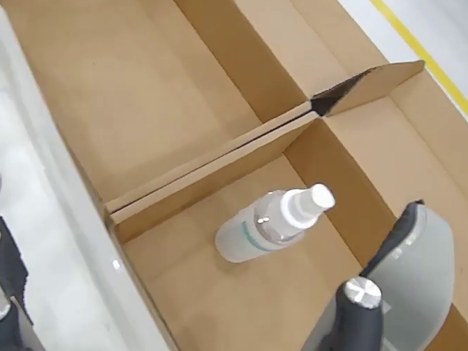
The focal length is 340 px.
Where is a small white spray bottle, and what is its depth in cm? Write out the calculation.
Pixel: (275, 224)
Edge pixels: (260, 197), (288, 246)
Apparent size = √((288 − 260)² + (246 − 197)²) = 56 px
True size ≈ 3.8 cm
Depth = focal length × true size / apparent size = 340 × 3.8 / 56 = 23.1 cm
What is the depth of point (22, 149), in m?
0.30
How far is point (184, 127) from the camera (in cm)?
34.2
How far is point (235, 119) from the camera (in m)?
0.36
